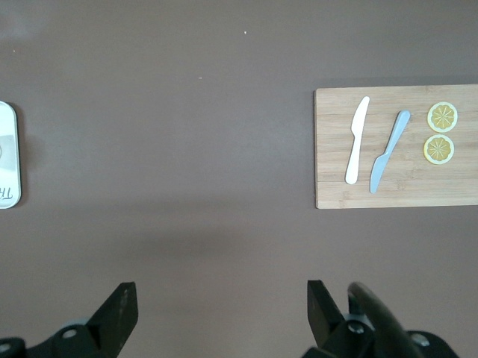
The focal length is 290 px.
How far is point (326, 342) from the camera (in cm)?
9.6
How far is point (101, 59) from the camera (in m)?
0.58
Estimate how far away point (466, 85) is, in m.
0.56
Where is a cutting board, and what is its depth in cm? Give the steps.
Position in the image: (412, 182)
Edges: (395, 87), (398, 206)
Size in pixels = sqrt((398 - 395)**2 + (206 - 87)**2) = 119 px
True size ~ 23.8 cm
Depth = focal length * true size / size in pixels = 290 * 23.8 / 119 = 58.0 cm
